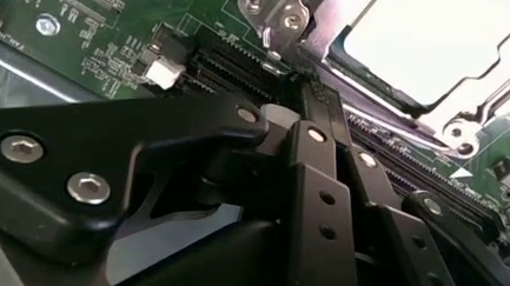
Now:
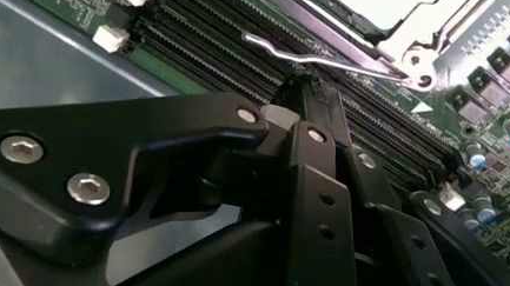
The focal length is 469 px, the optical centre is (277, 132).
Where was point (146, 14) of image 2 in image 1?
[175, 92]
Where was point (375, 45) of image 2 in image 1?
[415, 118]
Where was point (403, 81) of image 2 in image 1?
[442, 150]
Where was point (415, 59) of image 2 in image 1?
[456, 131]
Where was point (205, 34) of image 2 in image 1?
hidden
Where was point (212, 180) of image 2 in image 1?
on the gripper
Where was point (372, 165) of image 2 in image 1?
on the gripper
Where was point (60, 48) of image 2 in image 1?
hidden
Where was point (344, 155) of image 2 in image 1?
on the gripper
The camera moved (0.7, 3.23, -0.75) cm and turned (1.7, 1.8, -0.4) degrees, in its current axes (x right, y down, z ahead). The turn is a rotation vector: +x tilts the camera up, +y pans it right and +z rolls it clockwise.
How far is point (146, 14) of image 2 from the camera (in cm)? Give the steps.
In image 1: (175, 92)
Lens distortion: small
With the camera's turn undone = (175, 92) rotated by (-1.7, -1.8, 0.4) degrees = (160, 105)
Disparity in y = 105 − 14 = 91 px
Pixels from centre = 105 − 132 = -27 px
Depth = (focal length × move down − pixels from centre × move ahead) / disparity = (469 × 3.23 − (-27) × (-0.75)) / 91 = (1514.87 − 20.25) / 91 = 1494.62 / 91 = 16.4 cm
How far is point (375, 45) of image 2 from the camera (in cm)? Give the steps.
In image 1: (415, 118)
Lens distortion: small
With the camera's turn undone = (415, 118) rotated by (-1.7, -1.8, 0.4) degrees = (399, 133)
Disparity in y = 133 − 45 = 88 px
Pixels from centre = 133 − 132 = 1 px
Depth = (focal length × move down − pixels from centre × move ahead) / disparity = (469 × 3.23 − 1 × (-0.75)) / 88 = (1514.87 − (-0.75)) / 88 = 1515.62 / 88 = 17.2 cm
